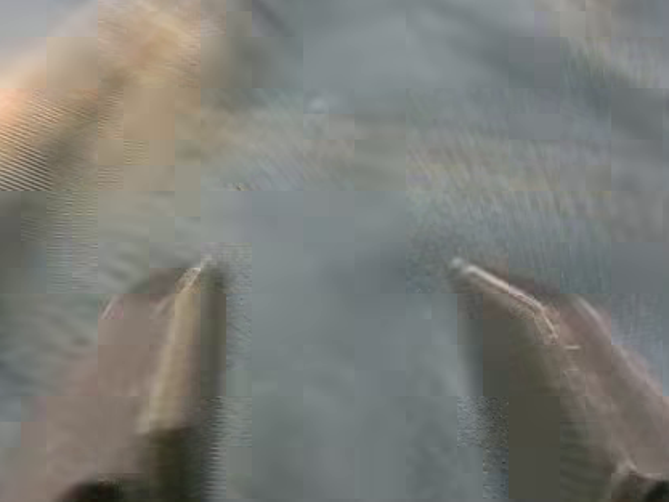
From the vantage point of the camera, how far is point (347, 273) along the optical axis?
0.455ft

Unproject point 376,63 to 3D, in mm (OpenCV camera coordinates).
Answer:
(11, -51, 174)

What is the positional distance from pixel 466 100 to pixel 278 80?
55mm

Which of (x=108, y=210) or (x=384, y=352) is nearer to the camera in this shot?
(x=384, y=352)

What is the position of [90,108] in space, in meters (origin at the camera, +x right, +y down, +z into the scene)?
(-0.077, -0.045, 0.196)

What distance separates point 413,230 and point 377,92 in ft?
0.154

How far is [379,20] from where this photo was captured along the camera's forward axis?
7.21 inches

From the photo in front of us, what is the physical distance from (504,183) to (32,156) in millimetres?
140

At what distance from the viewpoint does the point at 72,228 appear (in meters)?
0.168

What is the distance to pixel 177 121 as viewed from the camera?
18.2 centimetres

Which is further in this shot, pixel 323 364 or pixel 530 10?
pixel 530 10

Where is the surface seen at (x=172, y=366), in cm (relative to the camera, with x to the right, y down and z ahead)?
(-1.8, 1.3, 6.9)

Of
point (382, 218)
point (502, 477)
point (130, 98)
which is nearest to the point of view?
point (502, 477)

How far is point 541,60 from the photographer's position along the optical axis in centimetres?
15.6

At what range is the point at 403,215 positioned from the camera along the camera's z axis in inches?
5.62

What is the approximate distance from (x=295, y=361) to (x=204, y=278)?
32mm

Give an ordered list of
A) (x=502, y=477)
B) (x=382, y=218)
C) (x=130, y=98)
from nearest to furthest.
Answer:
(x=502, y=477) < (x=382, y=218) < (x=130, y=98)

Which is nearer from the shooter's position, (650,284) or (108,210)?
(650,284)

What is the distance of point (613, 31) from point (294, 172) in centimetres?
8.3

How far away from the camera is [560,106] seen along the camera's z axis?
146mm

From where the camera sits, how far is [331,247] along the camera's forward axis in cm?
14.4

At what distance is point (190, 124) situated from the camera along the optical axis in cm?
18.0

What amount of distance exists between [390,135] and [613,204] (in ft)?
0.179
